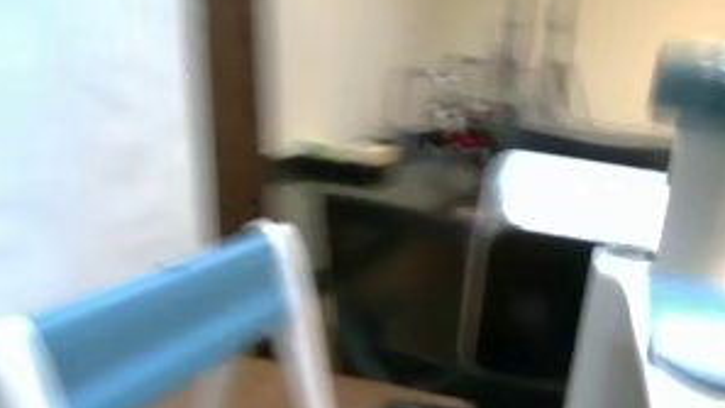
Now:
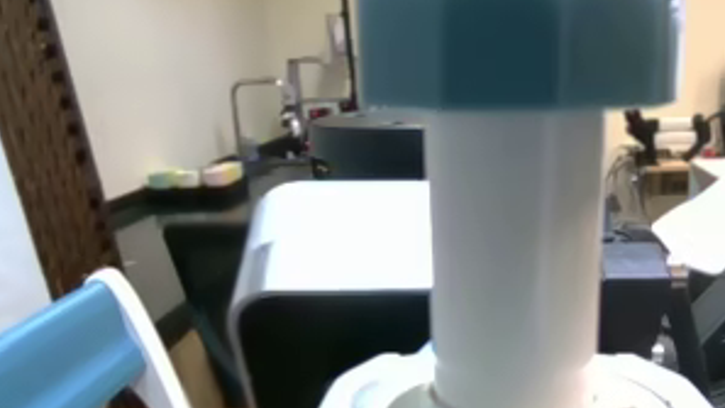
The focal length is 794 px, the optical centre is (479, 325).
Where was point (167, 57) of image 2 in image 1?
[341, 38]
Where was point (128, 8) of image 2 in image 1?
out of view
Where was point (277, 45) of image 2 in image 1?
[441, 41]
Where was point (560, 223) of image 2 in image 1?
moved
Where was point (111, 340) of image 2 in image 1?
[267, 287]
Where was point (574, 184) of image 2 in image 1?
moved
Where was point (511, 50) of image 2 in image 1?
moved
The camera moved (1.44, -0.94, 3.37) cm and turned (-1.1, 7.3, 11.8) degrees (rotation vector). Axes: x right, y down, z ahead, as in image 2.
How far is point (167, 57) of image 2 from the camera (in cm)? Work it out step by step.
Same point in image 1: (341, 38)
Lens distortion: small
Without the rotation = (341, 38) rotated by (1.1, -7.3, -11.8) degrees = (172, 57)
Shift in x = 172 - 167 = 5 px, too small to triangulate
Depth ≈ 320.8 cm
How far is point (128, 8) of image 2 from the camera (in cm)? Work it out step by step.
Same point in image 1: out of view, so can't triangulate
Depth ≈ 291.2 cm
